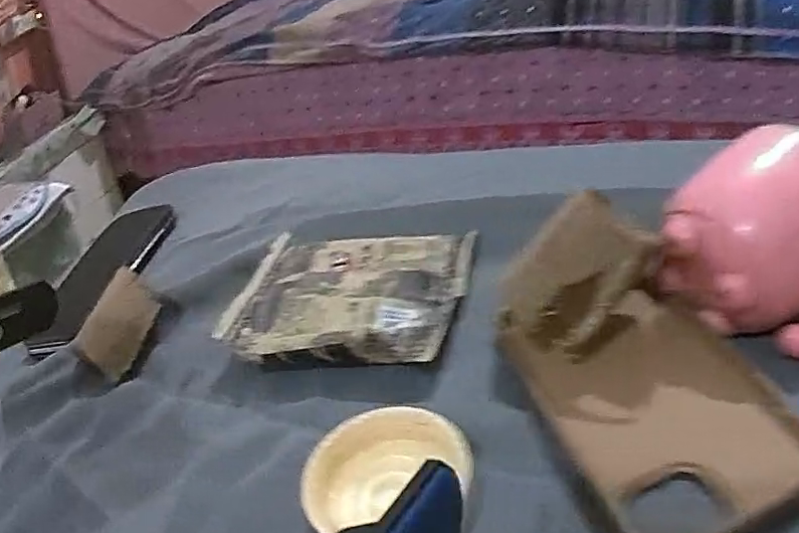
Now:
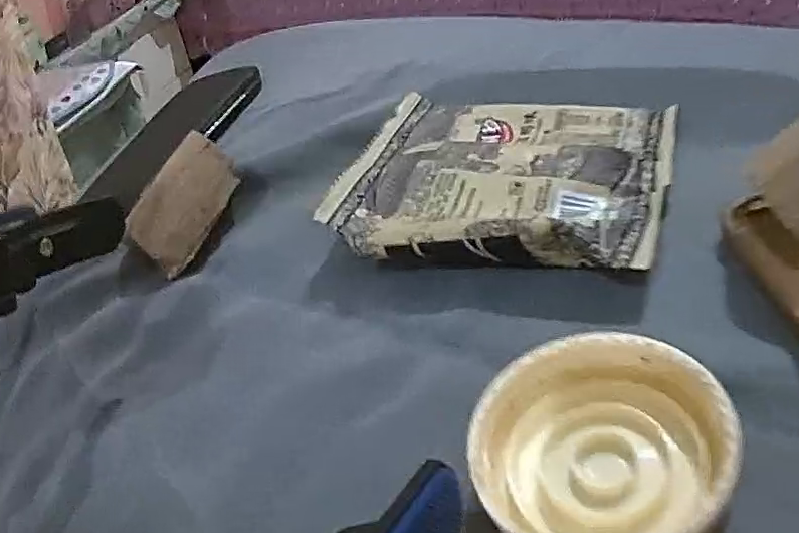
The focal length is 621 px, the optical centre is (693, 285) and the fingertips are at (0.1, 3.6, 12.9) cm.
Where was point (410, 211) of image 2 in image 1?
[280, 328]
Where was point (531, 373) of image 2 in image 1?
[344, 437]
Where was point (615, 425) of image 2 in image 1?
[400, 470]
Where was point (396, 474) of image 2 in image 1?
[276, 513]
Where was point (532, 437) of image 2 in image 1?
[347, 481]
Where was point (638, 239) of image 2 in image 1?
[431, 339]
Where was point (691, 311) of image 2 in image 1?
[468, 388]
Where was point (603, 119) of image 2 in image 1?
[420, 247]
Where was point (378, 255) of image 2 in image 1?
[257, 361]
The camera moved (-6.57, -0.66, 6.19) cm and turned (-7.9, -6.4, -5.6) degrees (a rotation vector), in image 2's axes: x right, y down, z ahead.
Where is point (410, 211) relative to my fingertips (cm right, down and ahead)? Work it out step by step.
Same point in image 1: (280, 328)
Lens distortion: too large to triangulate
Depth ≈ 19.7 cm
Right of the camera ≈ -9.8 cm
Down from the camera ≈ -2.5 cm
From the fingertips = (right, down, depth) - fingertips = (-9.8, -2.5, 19.7) - (0.1, 3.6, 12.9) = (-9.9, -6.1, 6.8) cm
Between the fingers? no
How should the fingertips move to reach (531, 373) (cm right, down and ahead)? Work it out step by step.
Same point in image 1: (344, 437)
Lens distortion: too large to triangulate
Depth ≈ 14.7 cm
Right of the camera ≈ -4.0 cm
Down from the camera ≈ 2.2 cm
From the fingertips = (right, down, depth) - fingertips = (-4.0, 2.2, 14.7) - (0.1, 3.6, 12.9) = (-4.1, -1.4, 1.8) cm
Between the fingers? no
